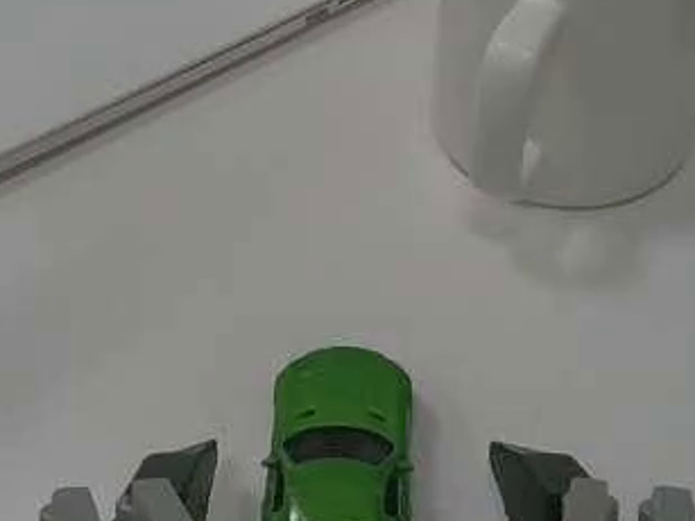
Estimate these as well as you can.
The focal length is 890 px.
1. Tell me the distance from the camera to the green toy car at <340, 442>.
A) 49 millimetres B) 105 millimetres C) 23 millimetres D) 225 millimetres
D) 225 millimetres
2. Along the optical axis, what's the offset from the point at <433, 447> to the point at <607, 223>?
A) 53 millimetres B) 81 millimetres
A) 53 millimetres
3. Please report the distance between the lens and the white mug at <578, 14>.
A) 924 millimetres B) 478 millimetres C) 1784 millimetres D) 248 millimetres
D) 248 millimetres
